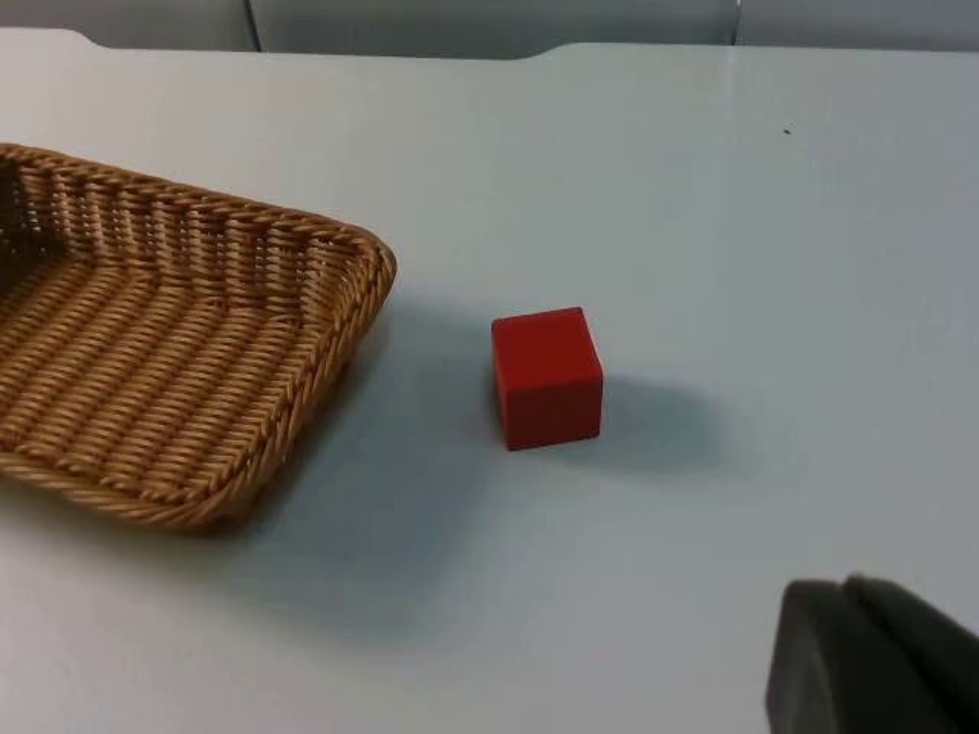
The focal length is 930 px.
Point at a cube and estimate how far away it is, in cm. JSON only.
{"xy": [548, 376], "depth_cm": 46.0}
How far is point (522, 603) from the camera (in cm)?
43.5
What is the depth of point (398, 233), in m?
0.618
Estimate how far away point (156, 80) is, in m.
0.753
